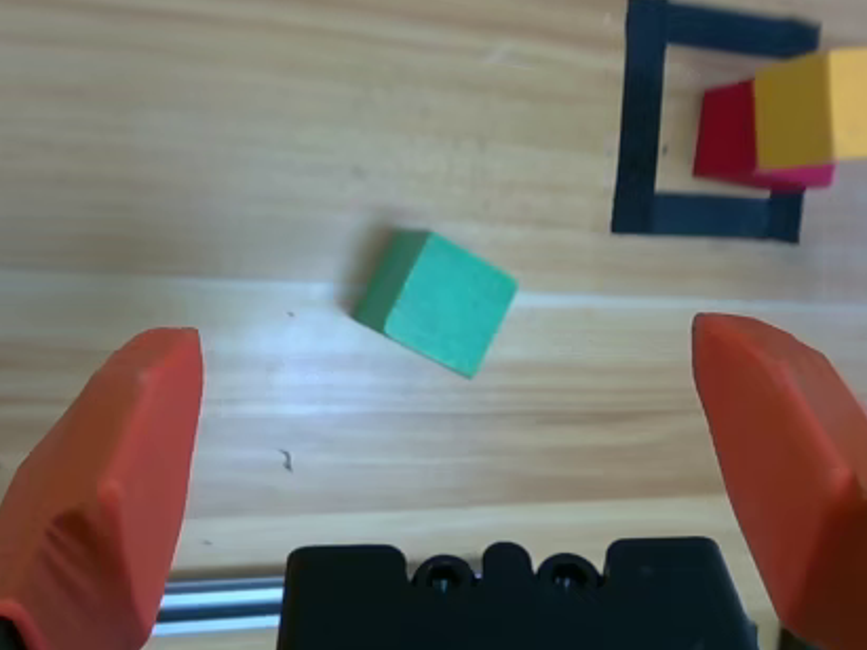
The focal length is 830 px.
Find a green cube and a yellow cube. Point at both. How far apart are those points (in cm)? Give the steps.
Green cube: at (435, 298), depth ≈ 29.4 cm
Yellow cube: at (834, 104), depth ≈ 29.1 cm
Difference across the image ≈ 15.6 cm
Depth difference = 29.4 - 29.1 = 0.3 cm
Total distance = √(difference across the image² + depth difference²) = √(15.6² + 0.3²) = 15.6 cm
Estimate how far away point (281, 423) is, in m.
0.32
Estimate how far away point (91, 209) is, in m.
0.29
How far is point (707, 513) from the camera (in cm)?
38.8
